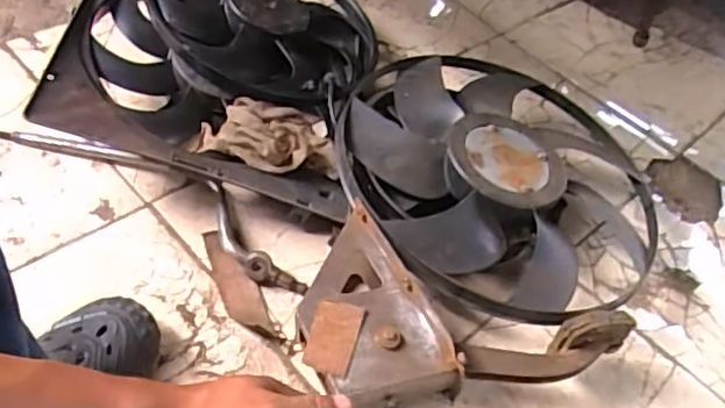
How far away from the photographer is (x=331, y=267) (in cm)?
85.1

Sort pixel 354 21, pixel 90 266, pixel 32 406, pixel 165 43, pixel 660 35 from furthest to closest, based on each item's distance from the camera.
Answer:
1. pixel 660 35
2. pixel 354 21
3. pixel 165 43
4. pixel 90 266
5. pixel 32 406

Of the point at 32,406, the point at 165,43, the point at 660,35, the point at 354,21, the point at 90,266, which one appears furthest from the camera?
the point at 660,35

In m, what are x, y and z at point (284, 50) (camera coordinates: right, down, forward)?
(-0.110, -0.217, 0.964)

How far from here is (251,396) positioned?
1.270 ft

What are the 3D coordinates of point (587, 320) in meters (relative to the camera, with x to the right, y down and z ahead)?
(0.248, 0.128, 0.782)

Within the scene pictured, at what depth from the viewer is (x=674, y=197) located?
3.590 ft

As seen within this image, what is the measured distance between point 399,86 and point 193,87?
0.292 meters

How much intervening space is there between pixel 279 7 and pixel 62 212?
1.408 ft

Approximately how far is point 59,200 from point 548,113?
0.758 metres

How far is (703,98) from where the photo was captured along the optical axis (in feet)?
3.996

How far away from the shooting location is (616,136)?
1143mm

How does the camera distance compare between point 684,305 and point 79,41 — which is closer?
point 79,41

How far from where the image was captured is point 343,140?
0.911 m

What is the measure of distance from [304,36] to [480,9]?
0.451 meters

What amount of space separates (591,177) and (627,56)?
329 millimetres

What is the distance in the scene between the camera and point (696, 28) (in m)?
1.369

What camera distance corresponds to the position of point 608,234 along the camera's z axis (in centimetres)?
101.5

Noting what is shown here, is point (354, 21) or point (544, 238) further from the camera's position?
point (354, 21)

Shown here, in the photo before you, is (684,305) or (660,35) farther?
(660,35)

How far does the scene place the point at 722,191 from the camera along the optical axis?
3.650 ft

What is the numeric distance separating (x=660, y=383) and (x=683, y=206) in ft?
1.077

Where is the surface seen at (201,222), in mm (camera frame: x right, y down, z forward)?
(-202, 23, 862)
